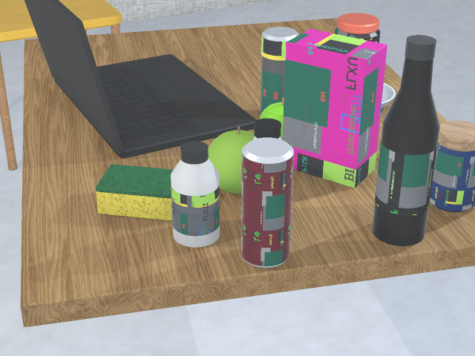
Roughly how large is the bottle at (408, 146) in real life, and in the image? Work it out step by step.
True size ≈ 23.5 cm
Edges: (396, 244), (422, 35)
Size in pixels = √((422 - 396)² + (244 - 35)²) = 211 px
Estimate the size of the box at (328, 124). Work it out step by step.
True size ≈ 18.2 cm
Edges: (323, 178), (337, 34)
Size in pixels = √((337 - 323)² + (178 - 34)²) = 145 px
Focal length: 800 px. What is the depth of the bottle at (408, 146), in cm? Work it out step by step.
Distance from the camera = focal length × true size / size in pixels = 800 × 23.5 / 211 = 89.1 cm
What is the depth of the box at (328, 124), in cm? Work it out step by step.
Distance from the camera = focal length × true size / size in pixels = 800 × 18.2 / 145 = 100.4 cm
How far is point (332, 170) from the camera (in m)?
1.018
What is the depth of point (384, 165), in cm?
86.6
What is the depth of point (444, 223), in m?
0.940
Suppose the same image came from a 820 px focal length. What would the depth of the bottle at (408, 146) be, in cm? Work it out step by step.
Distance from the camera = focal length × true size / size in pixels = 820 × 23.5 / 211 = 91.3 cm
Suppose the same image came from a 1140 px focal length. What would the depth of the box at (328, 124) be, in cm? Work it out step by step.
Distance from the camera = focal length × true size / size in pixels = 1140 × 18.2 / 145 = 143.1 cm
